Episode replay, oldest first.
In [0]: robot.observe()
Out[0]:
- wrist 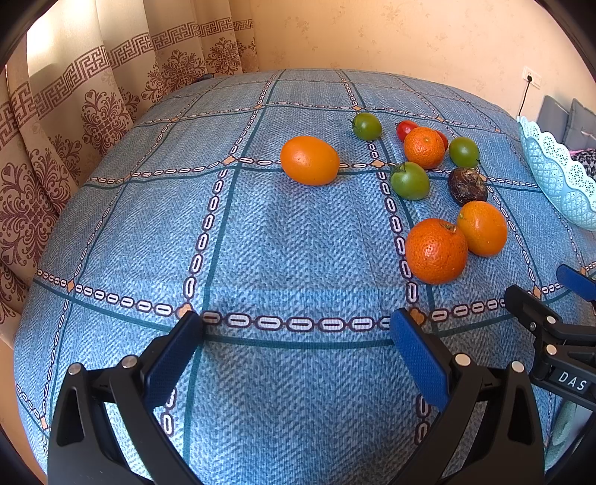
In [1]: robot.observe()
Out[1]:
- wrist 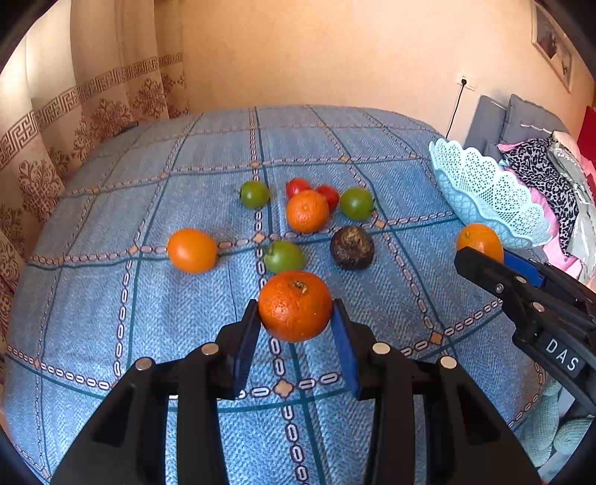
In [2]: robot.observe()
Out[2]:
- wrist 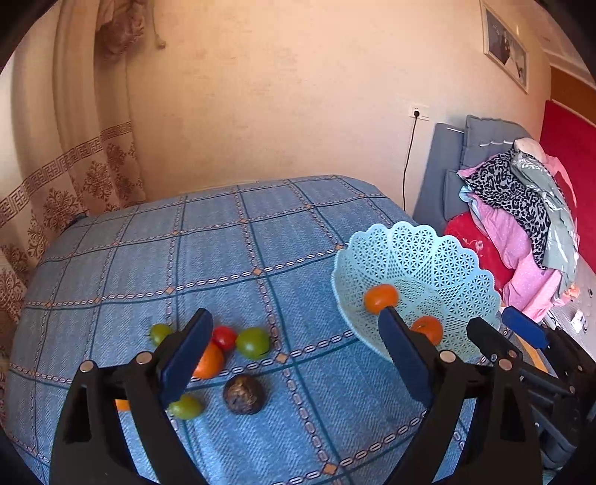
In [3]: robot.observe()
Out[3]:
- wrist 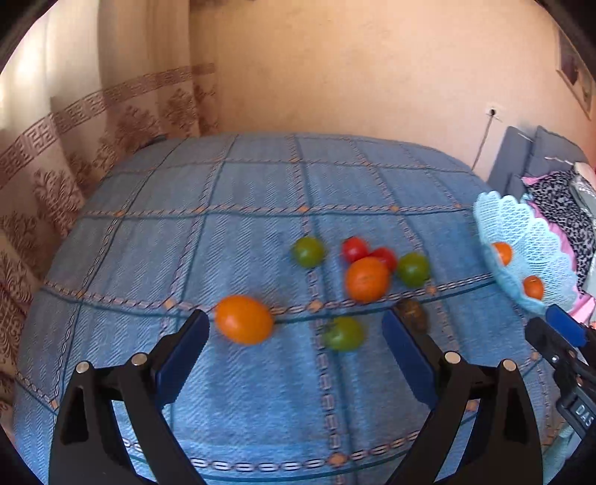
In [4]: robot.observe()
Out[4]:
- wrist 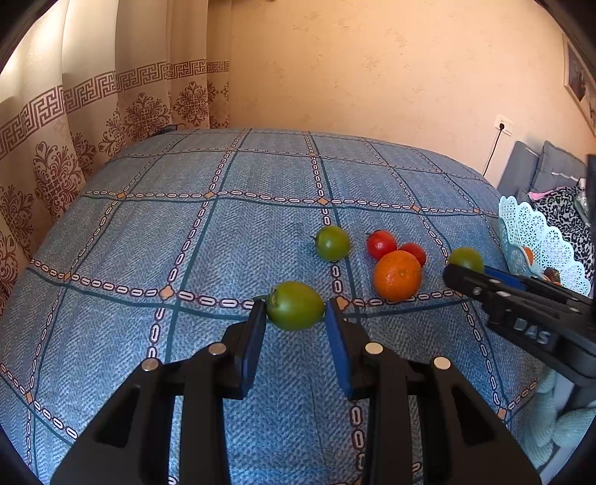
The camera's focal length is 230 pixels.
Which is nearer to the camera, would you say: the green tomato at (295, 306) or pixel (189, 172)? Pretty sure it's the green tomato at (295, 306).
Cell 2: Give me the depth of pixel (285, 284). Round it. The depth is 29 cm.
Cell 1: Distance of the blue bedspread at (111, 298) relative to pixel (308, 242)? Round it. About 19 cm apart.
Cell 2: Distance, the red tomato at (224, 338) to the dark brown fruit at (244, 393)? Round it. About 6 cm apart.
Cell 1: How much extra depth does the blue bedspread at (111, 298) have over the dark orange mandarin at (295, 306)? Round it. by 5 cm
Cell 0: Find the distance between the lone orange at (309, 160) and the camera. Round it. Around 15 cm.
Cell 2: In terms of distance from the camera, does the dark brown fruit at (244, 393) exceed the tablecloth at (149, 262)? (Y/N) N
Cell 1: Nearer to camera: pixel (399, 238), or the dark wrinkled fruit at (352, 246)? Should be the dark wrinkled fruit at (352, 246).
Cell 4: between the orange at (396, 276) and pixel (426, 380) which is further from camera It would be the orange at (396, 276).
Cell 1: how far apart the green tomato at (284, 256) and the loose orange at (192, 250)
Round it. They're about 7 cm apart.
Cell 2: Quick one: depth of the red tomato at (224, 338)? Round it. The red tomato at (224, 338) sits about 21 cm away.
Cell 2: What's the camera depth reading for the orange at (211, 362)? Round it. Its depth is about 18 cm.
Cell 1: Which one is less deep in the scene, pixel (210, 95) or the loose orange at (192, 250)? It looks like the loose orange at (192, 250) is nearer.
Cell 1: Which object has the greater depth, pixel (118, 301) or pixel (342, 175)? Pixel (342, 175) is further.
